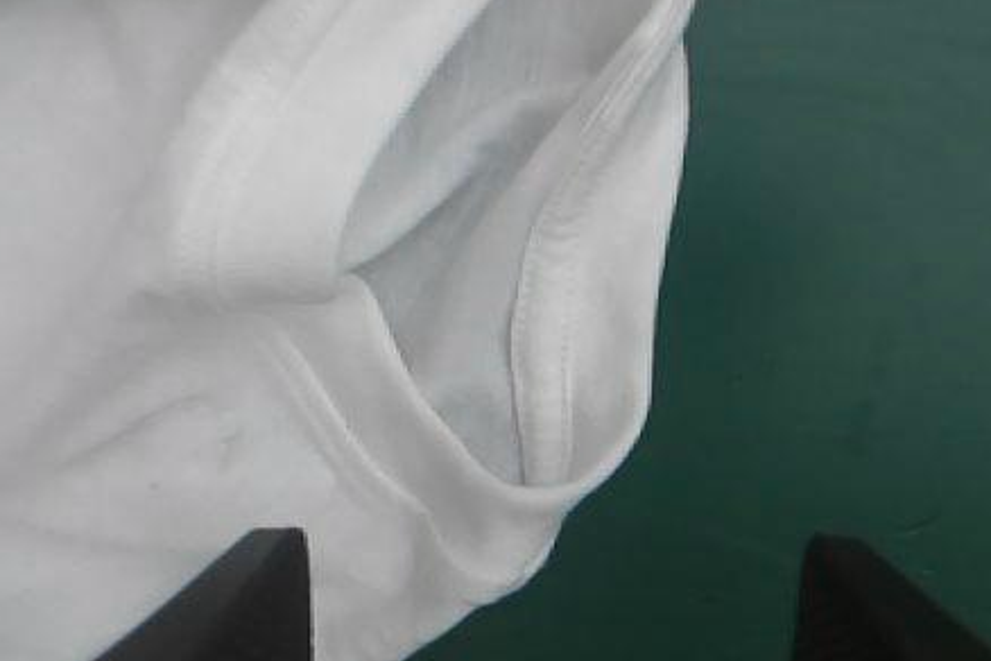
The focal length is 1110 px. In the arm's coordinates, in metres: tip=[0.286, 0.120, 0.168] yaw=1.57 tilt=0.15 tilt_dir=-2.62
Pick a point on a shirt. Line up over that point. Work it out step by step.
Shirt: at (496, 261)
Going straight down, the gripper lands at: (581, 391)
Offset right in the picture ≈ -0.016 m
Offset up in the picture ≈ 0.023 m
Picture right, in the arm's axes = (cos(yaw), sin(yaw)) = (cos(1.57), sin(1.57)) = (0.001, 1.000)
Picture up, in the arm's axes = (-sin(yaw), cos(yaw)) = (-1.000, 0.001)
Move = offset right * picture right + offset up * picture up = -0.016 * (0.001, 1.000) + 0.023 * (-1.000, 0.001) = (-0.023, -0.016) m
New position = tip + move = (0.286, 0.120) + (-0.023, -0.016) = (0.263, 0.104) m
Length of the move = sqrt((-0.023)^2 + (-0.016)^2) = 0.028 m
Already lined up (within 0.02 m)? 0.028 >= 0.02, so no
